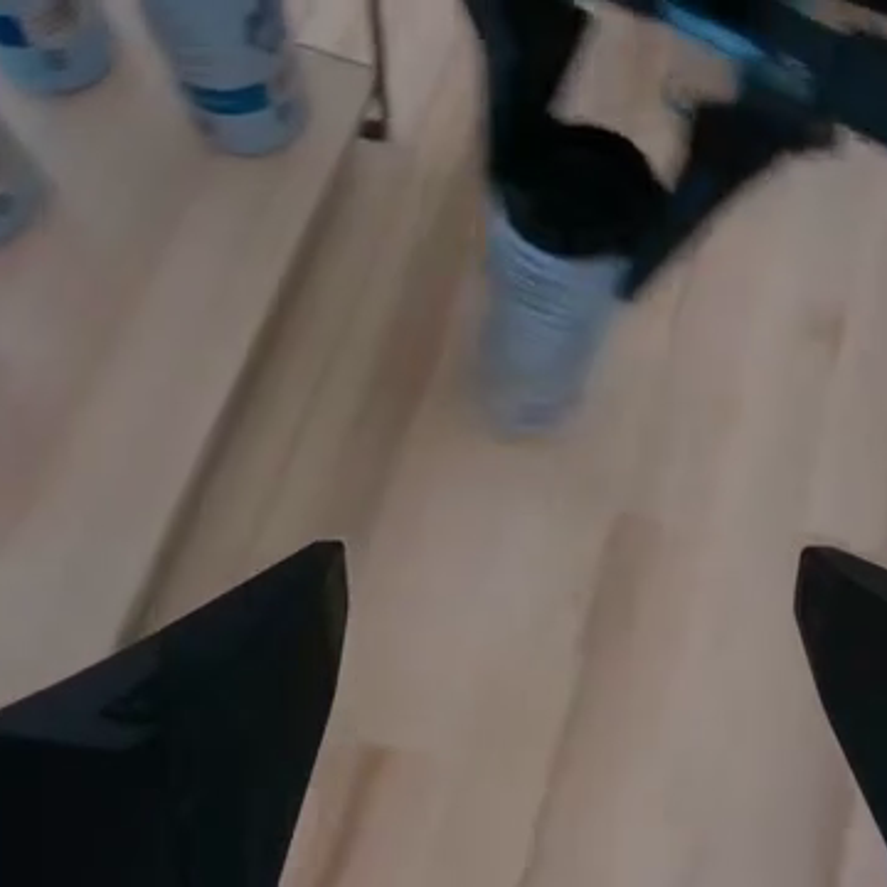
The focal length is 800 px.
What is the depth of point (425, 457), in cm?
39.3
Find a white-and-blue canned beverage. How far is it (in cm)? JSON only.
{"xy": [222, 38], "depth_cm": 31.1}
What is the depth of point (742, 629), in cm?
38.3
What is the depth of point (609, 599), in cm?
38.1
